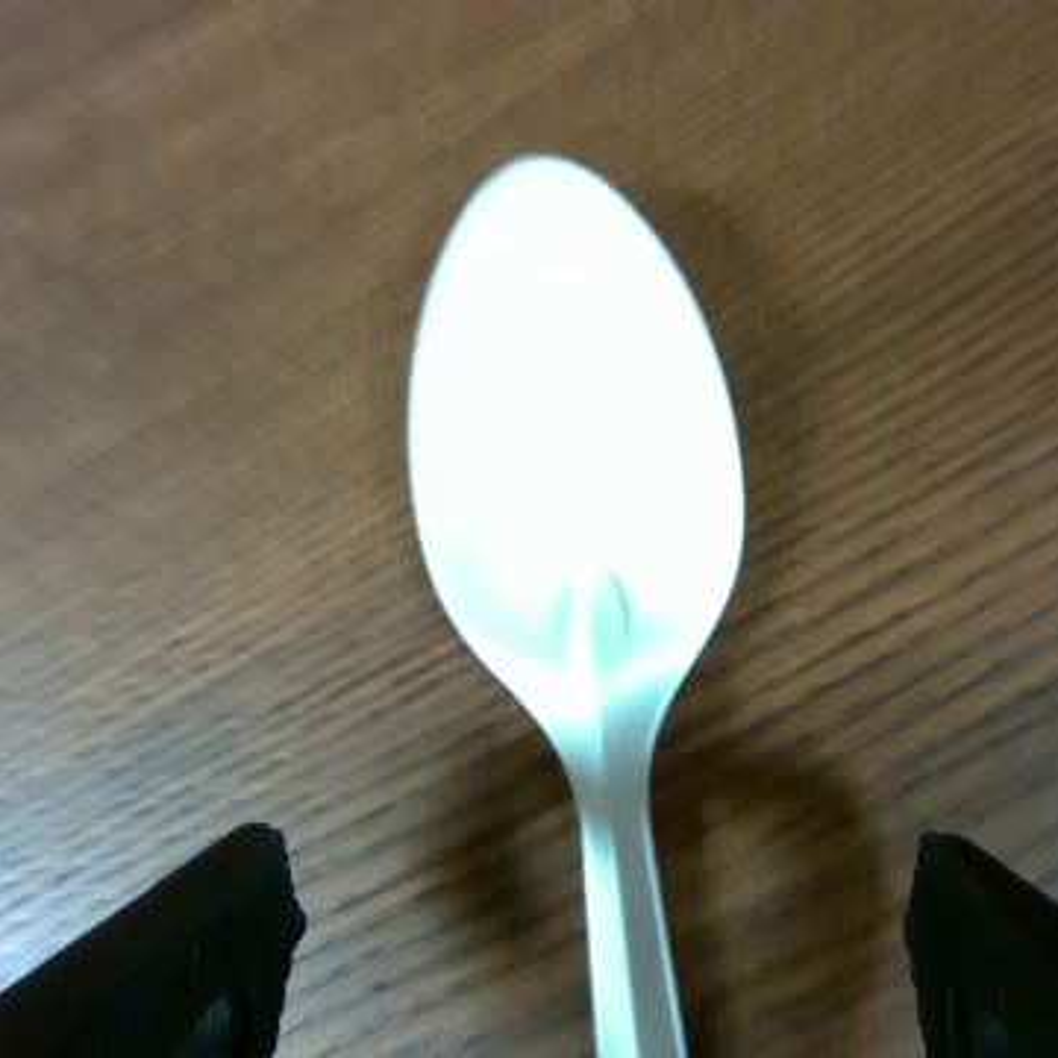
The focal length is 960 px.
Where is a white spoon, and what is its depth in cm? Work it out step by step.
Pixel: (571, 439)
Endpoints: (445, 606), (721, 606)
Size in the image = 721 - 445 = 276 px
True size ~ 3.2 cm
Depth = focal length * true size / size in the image = 960 * 3.2 / 276 = 11.1 cm
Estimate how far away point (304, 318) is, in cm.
12.7
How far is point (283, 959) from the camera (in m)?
0.092
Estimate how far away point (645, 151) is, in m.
0.124
